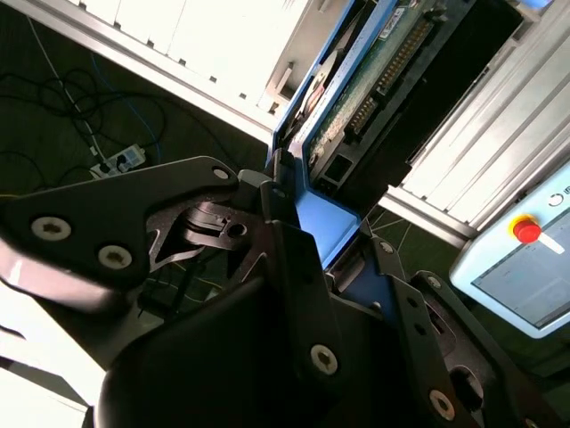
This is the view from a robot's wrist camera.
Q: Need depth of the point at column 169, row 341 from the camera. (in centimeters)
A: 6.2 centimeters
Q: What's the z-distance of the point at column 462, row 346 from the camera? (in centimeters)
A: 10.2 centimeters
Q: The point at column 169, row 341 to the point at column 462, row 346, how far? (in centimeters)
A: 8.4 centimeters
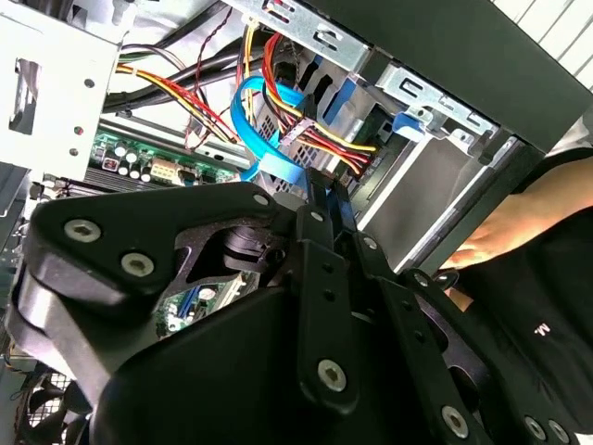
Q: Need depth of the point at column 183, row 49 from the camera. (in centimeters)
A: 27.7 centimeters
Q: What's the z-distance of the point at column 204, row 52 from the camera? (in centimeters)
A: 27.9 centimeters
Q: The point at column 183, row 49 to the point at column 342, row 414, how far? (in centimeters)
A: 28.6 centimeters
